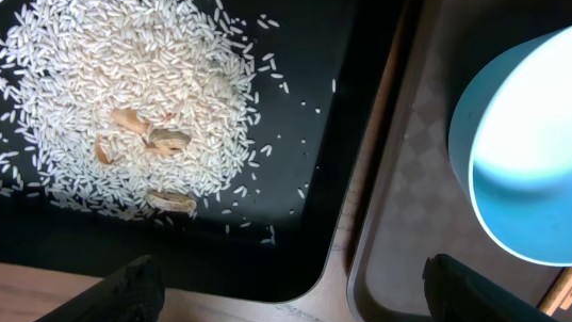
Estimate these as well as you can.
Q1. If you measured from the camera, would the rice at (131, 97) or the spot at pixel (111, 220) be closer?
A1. The rice at (131, 97).

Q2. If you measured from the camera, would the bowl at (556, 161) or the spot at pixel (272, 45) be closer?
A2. The spot at pixel (272, 45).

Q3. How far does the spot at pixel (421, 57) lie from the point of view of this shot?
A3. 181 millimeters.

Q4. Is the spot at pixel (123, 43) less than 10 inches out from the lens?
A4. Yes.

